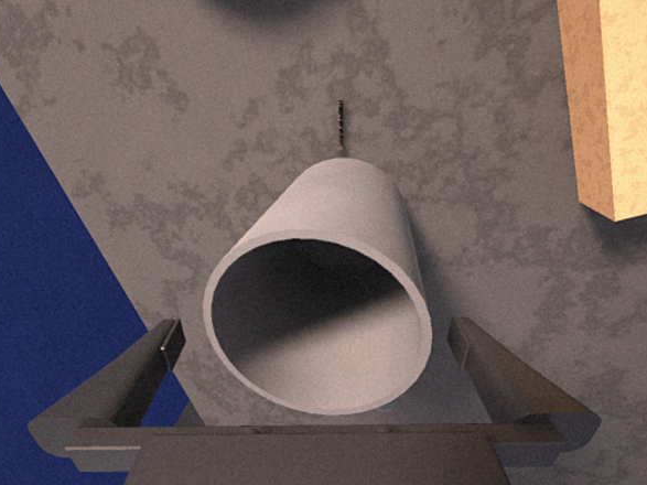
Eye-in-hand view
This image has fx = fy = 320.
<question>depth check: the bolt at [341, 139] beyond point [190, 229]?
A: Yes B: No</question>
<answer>B</answer>
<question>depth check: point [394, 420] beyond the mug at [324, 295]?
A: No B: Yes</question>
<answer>B</answer>
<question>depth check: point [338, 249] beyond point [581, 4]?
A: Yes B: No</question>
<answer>A</answer>
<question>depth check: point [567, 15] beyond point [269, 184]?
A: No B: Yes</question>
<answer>A</answer>
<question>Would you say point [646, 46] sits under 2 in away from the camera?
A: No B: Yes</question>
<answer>A</answer>
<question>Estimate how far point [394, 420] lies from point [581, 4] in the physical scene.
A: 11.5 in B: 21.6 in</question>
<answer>A</answer>
